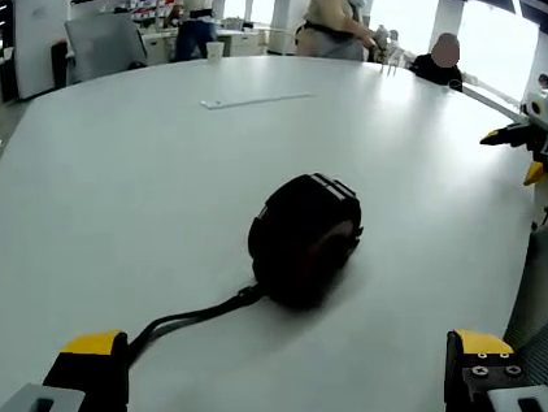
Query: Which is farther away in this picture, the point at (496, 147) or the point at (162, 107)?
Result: point at (496, 147)
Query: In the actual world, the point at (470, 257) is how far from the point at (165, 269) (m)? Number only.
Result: 0.326
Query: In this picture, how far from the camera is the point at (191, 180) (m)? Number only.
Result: 0.328
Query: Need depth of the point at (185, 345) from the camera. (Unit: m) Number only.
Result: 0.169
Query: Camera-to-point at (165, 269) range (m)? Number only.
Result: 0.220
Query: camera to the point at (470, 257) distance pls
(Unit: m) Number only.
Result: 0.261
